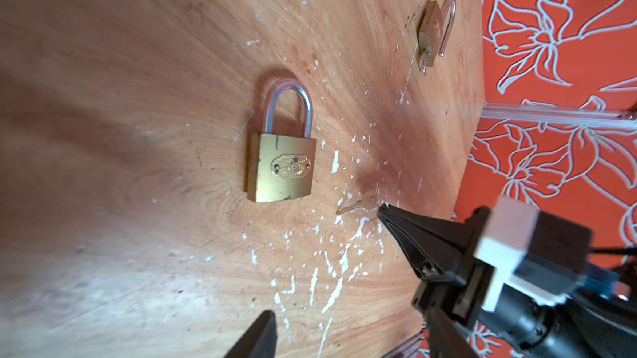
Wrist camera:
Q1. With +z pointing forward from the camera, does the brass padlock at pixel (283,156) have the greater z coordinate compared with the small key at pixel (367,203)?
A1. No

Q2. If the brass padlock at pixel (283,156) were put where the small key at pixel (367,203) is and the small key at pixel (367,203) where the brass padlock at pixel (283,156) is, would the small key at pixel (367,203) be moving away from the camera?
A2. No

